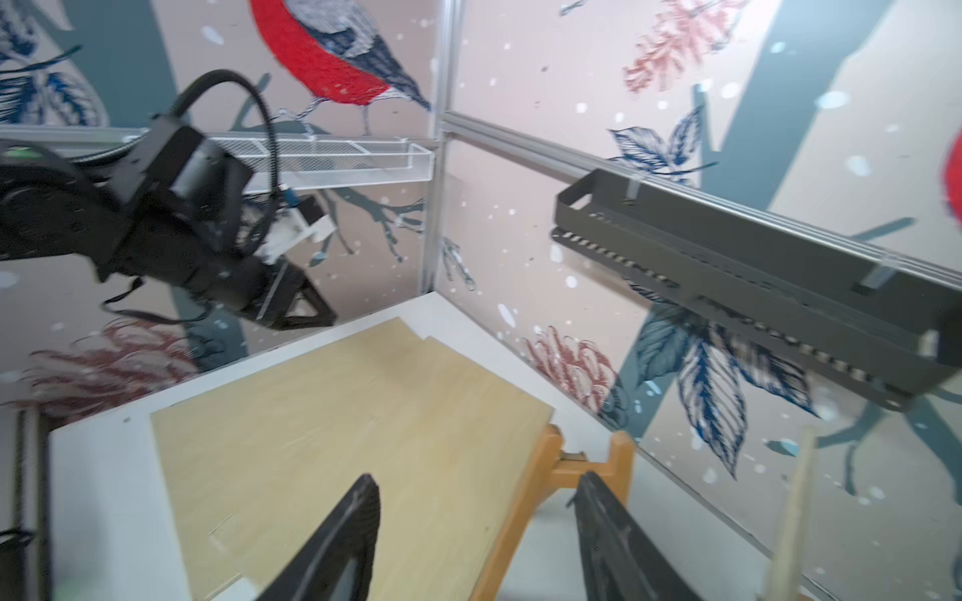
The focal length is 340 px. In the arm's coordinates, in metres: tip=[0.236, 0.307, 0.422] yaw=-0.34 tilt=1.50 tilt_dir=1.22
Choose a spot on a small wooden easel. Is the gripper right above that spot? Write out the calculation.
Small wooden easel: at (547, 469)
Spot straight below the gripper: below the picture
Gap right in the picture ≈ 0.091 m
Gap up in the picture ≈ 0.134 m
Picture right, in the arm's axes = (cos(yaw), sin(yaw)) = (cos(-0.34), sin(-0.34)) = (0.943, -0.333)
Picture up, in the arm's axes = (-sin(yaw), cos(yaw)) = (0.333, 0.943)
Move = gap right × picture right + gap up × picture up = 0.091 × (0.943, -0.333) + 0.134 × (0.333, 0.943) = (0.130, 0.096) m
Goal = tip + move = (0.236, 0.307) + (0.130, 0.096) = (0.366, 0.403) m
Distance to move = √(0.130² + 0.096²) = 0.162 m
Lined up (within 0.02 m)? 0.162 ≥ 0.02, so no
